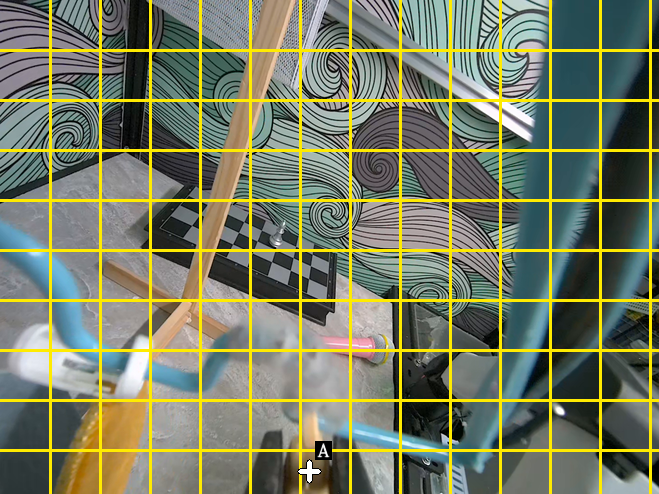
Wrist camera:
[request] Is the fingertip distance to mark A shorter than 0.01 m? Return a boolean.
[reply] false
